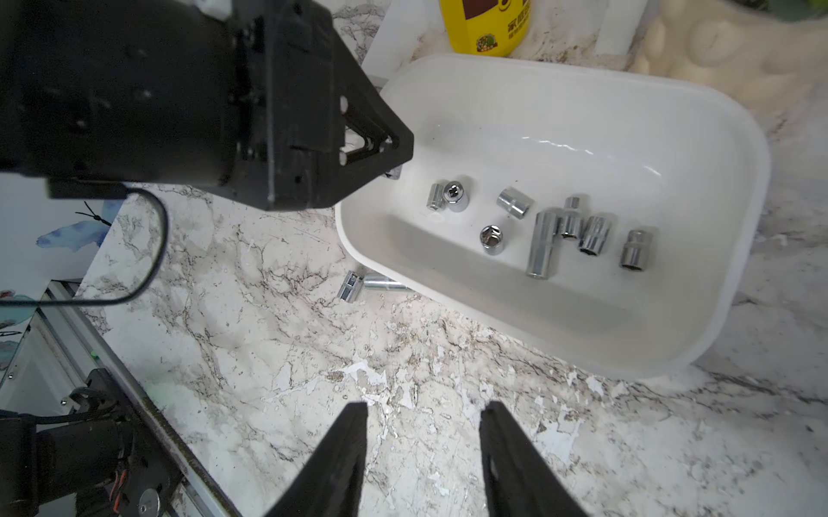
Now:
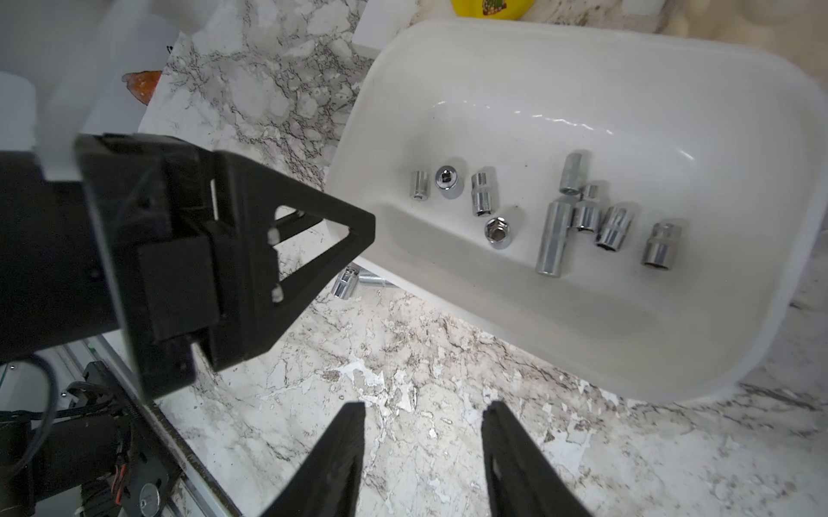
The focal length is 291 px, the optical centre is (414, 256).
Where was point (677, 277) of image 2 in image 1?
[650, 276]
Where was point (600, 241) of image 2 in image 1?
[583, 246]
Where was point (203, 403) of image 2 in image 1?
[207, 407]
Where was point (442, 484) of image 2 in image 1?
[441, 478]
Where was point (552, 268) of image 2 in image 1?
[540, 271]
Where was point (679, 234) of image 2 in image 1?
[651, 240]
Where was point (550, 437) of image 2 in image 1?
[542, 428]
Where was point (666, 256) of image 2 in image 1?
[640, 259]
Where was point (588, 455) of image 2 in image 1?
[577, 444]
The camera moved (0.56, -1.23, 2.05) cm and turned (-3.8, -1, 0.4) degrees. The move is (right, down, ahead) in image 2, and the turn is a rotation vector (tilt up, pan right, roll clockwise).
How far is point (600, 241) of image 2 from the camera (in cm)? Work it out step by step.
Match in image 1: (583, 246)
Lens distortion: small
With the camera's turn undone = (583, 246) rotated by (3.8, 1, -0.4) degrees = (591, 225)
Parallax in y = 225 - 241 = -16 px
Pixels from centre = 225 - 256 = -31 px
Depth = (focal length * move down - pixels from centre * move ahead) / parallax = (291 * (-1.23) - (-31) * 2.05) / (-16) = (-357.93 - (-63.55)) / (-16) = -294.38 / (-16) = 18.4 cm
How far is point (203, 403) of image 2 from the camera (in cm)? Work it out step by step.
Match in image 1: (207, 407)
Lens distortion: small, but non-square pixels can throw off triangulation
Depth ≈ 30.9 cm
